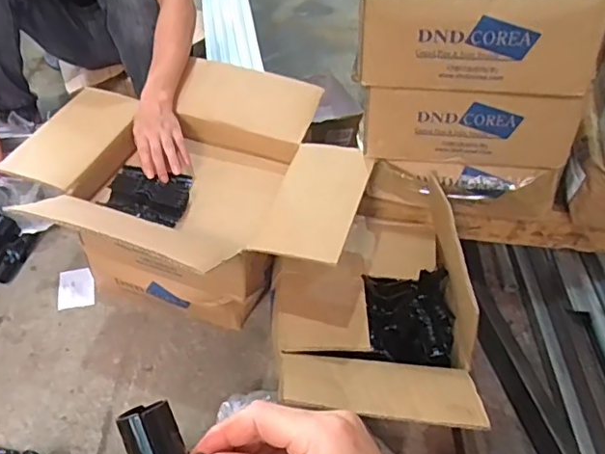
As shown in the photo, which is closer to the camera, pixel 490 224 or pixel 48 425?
pixel 48 425

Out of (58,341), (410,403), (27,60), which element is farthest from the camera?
(27,60)

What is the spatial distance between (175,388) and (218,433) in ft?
2.096

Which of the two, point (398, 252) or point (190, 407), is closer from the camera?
point (190, 407)

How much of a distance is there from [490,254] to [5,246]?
970 mm

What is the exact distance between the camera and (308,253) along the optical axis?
0.791m

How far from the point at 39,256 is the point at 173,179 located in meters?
0.372

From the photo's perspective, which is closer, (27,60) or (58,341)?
(58,341)

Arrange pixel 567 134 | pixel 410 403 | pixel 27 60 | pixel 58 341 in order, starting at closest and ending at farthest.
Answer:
pixel 410 403, pixel 567 134, pixel 58 341, pixel 27 60

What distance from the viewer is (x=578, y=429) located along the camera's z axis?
86.4 centimetres

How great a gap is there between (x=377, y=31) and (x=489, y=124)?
8.71 inches

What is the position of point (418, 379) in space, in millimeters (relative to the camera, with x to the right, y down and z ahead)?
(157, 209, 759)

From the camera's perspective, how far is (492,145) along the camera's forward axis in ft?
2.842

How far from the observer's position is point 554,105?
31.51 inches

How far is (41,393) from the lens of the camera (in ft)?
2.909

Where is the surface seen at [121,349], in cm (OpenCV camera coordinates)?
(-32.0, 21.6, 95.0)

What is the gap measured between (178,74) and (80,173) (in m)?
0.276

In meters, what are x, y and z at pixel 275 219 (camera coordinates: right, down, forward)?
(-0.042, -0.012, 0.851)

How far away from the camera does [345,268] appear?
36.98 inches

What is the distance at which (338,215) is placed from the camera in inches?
32.74

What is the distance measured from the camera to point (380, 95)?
0.847 meters

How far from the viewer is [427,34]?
0.760 m

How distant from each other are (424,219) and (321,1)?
1.217 m
